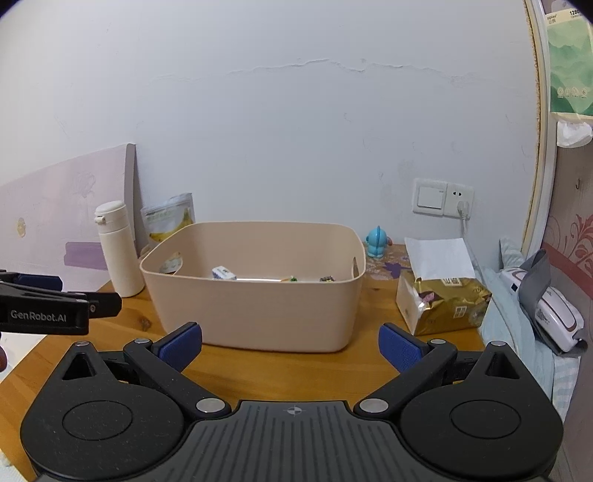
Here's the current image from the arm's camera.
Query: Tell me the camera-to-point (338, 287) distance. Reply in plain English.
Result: It's roughly 0.292 m from the lens.
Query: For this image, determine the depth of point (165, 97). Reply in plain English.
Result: Approximately 0.615 m.
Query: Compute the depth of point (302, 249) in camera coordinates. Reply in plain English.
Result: Roughly 0.488 m from the viewpoint.
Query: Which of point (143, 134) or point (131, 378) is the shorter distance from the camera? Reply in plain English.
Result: Looks like point (131, 378).
